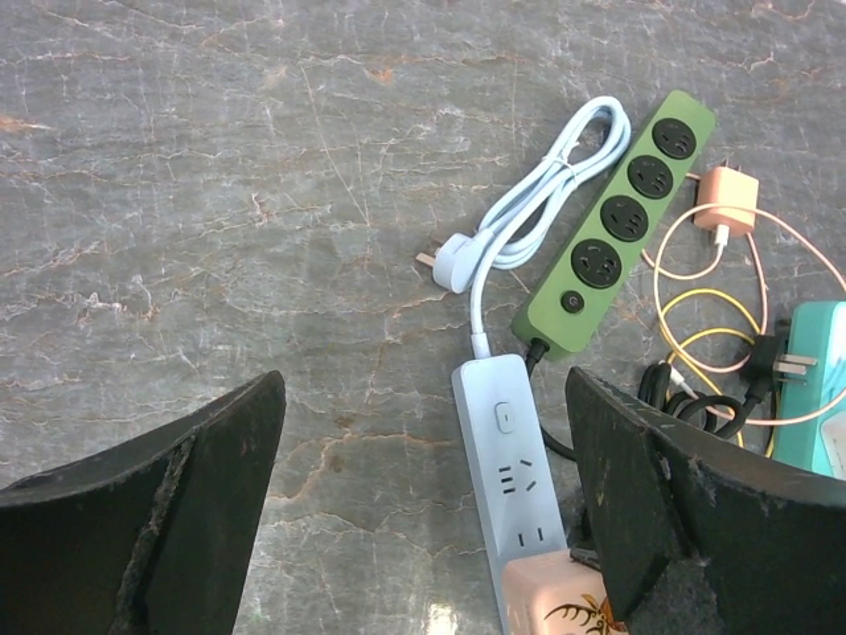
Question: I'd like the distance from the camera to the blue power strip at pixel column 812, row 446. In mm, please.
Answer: Depth: 362 millimetres.

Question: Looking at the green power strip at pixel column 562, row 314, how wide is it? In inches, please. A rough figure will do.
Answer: Maybe 2 inches.

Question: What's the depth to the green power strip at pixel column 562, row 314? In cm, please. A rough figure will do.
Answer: Depth: 34 centimetres.

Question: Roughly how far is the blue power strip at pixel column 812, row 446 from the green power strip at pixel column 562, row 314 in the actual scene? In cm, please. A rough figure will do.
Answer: The distance is about 21 centimetres.

